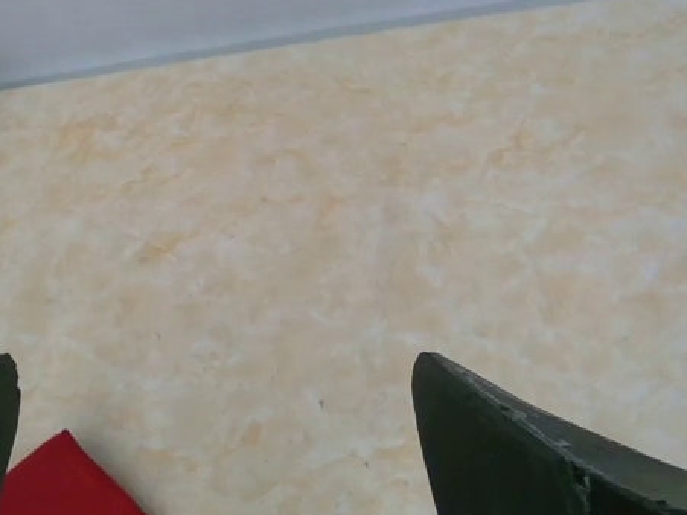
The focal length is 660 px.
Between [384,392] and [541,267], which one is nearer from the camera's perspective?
[384,392]

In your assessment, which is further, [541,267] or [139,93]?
[139,93]

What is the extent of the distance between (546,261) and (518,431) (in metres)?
0.446

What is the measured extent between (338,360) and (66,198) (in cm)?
34.7

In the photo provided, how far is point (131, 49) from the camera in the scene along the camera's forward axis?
75.8cm

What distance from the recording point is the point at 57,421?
521 millimetres

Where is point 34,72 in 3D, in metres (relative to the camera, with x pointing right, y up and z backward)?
(-0.392, 0.237, -0.790)

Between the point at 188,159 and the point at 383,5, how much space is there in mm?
262

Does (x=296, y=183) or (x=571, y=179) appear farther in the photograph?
(x=296, y=183)

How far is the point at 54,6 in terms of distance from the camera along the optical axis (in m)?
0.705

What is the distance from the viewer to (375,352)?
51.2 cm

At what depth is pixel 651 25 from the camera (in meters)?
0.636

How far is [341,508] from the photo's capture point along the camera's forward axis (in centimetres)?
45.5

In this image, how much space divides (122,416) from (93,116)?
365 mm

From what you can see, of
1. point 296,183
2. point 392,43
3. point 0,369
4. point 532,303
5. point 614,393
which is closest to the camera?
point 0,369

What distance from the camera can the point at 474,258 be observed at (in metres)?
0.541

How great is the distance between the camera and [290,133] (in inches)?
25.41

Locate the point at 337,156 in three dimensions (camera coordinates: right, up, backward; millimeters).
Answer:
(-8, 93, -619)

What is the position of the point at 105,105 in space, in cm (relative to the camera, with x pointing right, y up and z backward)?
(-26.9, 17.3, -71.8)

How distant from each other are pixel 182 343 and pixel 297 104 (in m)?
0.271

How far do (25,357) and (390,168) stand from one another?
372mm

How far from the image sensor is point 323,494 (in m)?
0.462

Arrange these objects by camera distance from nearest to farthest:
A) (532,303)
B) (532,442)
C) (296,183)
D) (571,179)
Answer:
1. (532,442)
2. (532,303)
3. (571,179)
4. (296,183)
